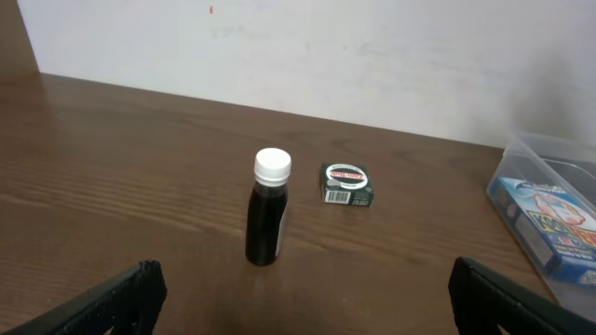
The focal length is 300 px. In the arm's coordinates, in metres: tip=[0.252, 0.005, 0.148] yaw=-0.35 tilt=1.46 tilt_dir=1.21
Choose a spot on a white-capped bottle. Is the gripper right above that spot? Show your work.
White-capped bottle: at (270, 221)
Spot straight below the gripper: below the picture
Offset right in the picture ≈ -0.008 m
Offset up in the picture ≈ 0.136 m
Picture right, in the arm's axes = (cos(yaw), sin(yaw)) = (cos(-0.35), sin(-0.35)) = (0.939, -0.343)
Picture up, in the arm's axes = (-sin(yaw), cos(yaw)) = (0.343, 0.939)
Move = offset right × picture right + offset up × picture up = -0.008 × (0.939, -0.343) + 0.136 × (0.343, 0.939) = (0.039, 0.130) m
Target = tip + move = (0.252, 0.005) + (0.039, 0.130) = (0.291, 0.135) m
Length of the move = √(0.039² + 0.130²) = 0.136 m
Lined up (within 0.02 m)? 0.136 ≥ 0.02, so no
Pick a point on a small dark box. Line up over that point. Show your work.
Small dark box: at (347, 182)
Spot straight below the gripper: below the picture
Offset right in the picture ≈ 0.083 m
Offset up in the picture ≈ 0.255 m
Picture right, in the arm's axes = (cos(yaw), sin(yaw)) = (cos(-0.35), sin(-0.35)) = (0.939, -0.343)
Picture up, in the arm's axes = (-sin(yaw), cos(yaw)) = (0.343, 0.939)
Move = offset right × picture right + offset up × picture up = 0.083 × (0.939, -0.343) + 0.255 × (0.343, 0.939) = (0.165, 0.211) m
Target = tip + move = (0.252, 0.005) + (0.165, 0.211) = (0.417, 0.216) m
Length of the move = √(0.165² + 0.211²) = 0.268 m
Lined up to begin with (within 0.02 m)? 0.268 ≥ 0.02, so no
